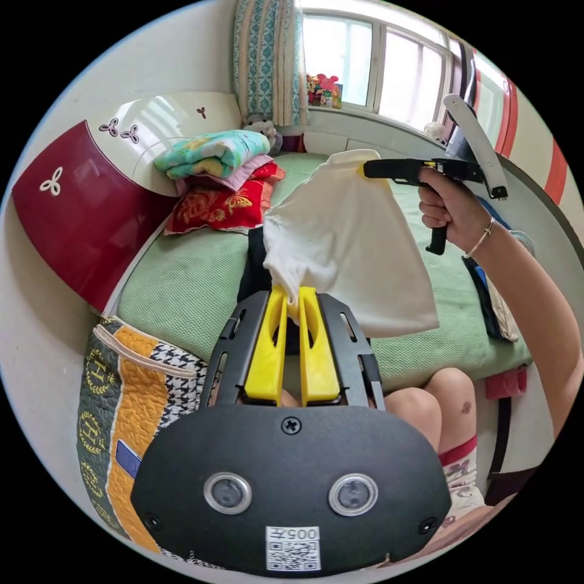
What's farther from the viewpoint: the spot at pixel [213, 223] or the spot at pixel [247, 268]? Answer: The spot at pixel [213, 223].
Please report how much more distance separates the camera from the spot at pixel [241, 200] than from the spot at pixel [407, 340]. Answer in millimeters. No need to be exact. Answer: 200mm.
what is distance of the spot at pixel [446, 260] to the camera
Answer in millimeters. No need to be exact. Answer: 619mm.
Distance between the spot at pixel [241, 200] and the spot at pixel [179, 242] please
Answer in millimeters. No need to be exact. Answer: 327mm.
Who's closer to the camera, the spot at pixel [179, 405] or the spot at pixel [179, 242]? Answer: The spot at pixel [179, 405].
